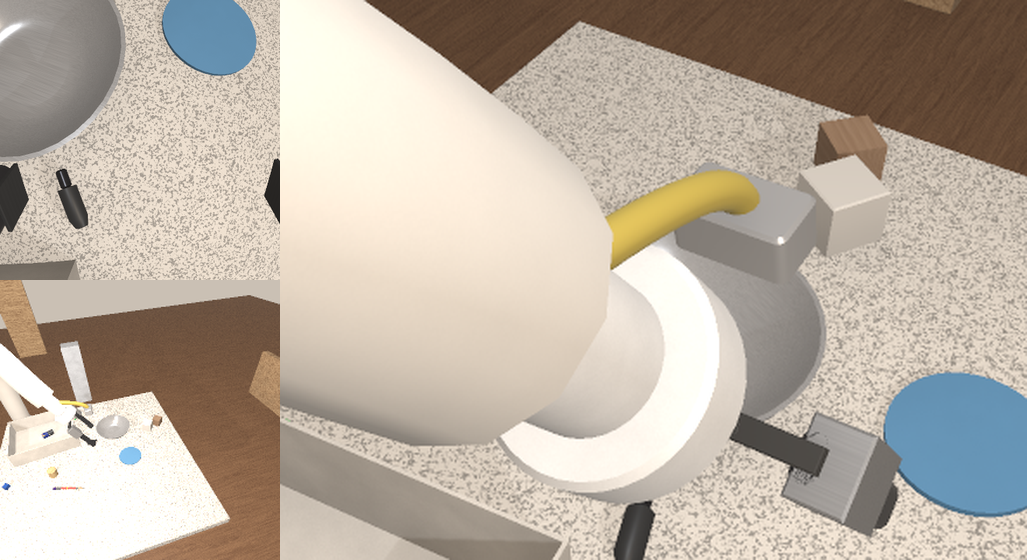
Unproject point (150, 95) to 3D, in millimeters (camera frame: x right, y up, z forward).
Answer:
(8, 35, 201)

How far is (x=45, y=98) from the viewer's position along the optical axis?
0.19m

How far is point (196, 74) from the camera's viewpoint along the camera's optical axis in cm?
20.6

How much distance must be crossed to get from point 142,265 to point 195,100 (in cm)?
14.0

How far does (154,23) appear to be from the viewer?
8.17 inches

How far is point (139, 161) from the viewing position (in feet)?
0.64

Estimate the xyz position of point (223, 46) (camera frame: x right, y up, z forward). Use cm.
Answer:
(7.4, 8.3, 20.8)

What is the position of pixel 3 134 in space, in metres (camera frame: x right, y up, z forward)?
(-0.100, 0.004, 0.169)

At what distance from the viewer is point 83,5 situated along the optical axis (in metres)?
0.18

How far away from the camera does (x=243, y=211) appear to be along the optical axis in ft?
0.65

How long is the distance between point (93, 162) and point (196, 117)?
89 mm

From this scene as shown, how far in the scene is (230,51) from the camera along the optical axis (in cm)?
20.8

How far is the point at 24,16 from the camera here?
18.7cm

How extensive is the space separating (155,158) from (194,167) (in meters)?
0.03

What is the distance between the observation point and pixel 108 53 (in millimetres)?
174

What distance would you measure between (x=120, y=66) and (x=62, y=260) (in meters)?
0.15
